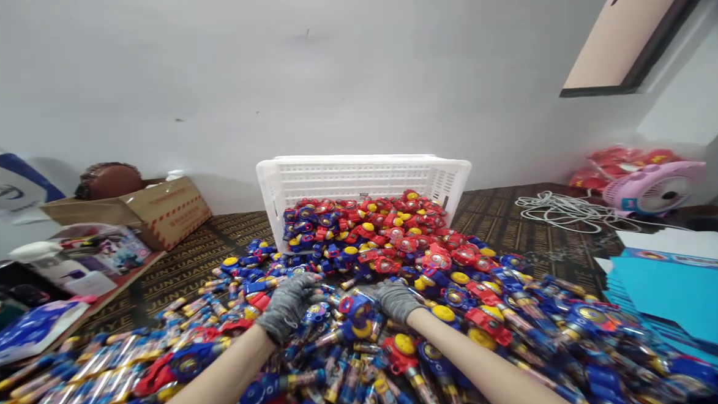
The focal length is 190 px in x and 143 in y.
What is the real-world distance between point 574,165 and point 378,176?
1.422m

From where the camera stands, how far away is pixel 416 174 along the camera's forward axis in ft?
2.564

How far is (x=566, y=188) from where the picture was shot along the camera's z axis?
1.443m

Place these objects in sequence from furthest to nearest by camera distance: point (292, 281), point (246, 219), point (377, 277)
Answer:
point (246, 219) → point (377, 277) → point (292, 281)

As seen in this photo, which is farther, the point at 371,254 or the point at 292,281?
the point at 371,254

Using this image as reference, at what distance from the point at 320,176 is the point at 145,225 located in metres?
0.721

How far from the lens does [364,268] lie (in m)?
0.584

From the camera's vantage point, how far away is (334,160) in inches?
23.26

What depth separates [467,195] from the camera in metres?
1.345

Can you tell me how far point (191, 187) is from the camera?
923 millimetres

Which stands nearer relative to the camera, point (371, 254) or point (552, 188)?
point (371, 254)

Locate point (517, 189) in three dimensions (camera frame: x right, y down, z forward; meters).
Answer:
(1.075, -0.109, 1.432)

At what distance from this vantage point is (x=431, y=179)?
766 mm

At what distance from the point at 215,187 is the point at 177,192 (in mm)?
234

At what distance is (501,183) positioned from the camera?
147.8cm

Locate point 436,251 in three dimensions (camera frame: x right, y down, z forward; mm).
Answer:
(208, 180, 543)

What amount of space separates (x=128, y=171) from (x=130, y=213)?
0.923 feet

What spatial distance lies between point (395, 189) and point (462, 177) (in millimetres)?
245

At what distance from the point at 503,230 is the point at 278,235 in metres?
0.925

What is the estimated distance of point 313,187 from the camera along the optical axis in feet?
2.356

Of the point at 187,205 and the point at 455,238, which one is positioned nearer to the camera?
the point at 455,238

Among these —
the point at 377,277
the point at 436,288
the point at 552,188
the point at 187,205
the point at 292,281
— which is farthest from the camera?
the point at 552,188

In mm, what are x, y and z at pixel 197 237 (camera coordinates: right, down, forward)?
(-765, 225, 831)
